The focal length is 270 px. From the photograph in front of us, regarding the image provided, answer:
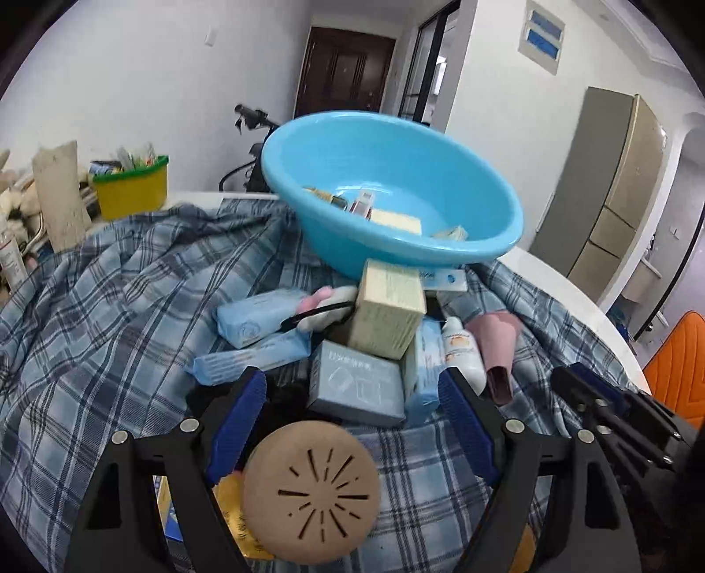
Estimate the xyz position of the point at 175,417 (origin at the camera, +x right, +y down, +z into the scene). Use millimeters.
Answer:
(-119, 81, 141)

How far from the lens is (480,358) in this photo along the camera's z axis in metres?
0.19

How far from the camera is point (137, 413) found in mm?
129

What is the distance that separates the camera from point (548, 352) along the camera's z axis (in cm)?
23.8

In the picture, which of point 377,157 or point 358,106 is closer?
point 377,157

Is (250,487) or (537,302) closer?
(250,487)

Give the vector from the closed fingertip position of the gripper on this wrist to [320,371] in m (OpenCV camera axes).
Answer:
(-0.020, 0.012, 0.034)

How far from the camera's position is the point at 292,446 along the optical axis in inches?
4.34

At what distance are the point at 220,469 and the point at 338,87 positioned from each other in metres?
4.23

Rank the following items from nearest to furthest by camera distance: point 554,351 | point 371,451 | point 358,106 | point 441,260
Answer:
point 371,451 < point 441,260 < point 554,351 < point 358,106

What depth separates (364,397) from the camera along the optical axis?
163 millimetres

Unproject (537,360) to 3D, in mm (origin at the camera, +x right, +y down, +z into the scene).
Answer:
(185, 63, 220)

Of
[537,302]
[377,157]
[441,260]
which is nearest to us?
[441,260]

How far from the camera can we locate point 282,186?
20.2 centimetres

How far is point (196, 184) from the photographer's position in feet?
3.69

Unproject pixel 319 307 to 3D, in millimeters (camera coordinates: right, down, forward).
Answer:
(-22, 7, 183)

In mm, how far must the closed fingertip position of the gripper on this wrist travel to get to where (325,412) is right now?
51

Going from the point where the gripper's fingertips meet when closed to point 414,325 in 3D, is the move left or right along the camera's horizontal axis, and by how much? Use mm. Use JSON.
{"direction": "right", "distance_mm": 42}

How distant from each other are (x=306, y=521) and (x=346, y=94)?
13.876ft

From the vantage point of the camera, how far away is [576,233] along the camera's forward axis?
48.80 inches

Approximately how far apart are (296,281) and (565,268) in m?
1.80

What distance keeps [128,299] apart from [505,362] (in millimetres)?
342

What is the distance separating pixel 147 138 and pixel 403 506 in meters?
1.13

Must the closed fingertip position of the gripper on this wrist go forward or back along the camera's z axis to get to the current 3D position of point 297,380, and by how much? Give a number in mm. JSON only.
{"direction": "forward", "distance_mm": 38}

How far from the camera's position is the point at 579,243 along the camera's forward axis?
122.2 cm

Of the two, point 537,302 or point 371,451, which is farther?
point 537,302

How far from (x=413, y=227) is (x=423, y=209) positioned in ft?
0.46
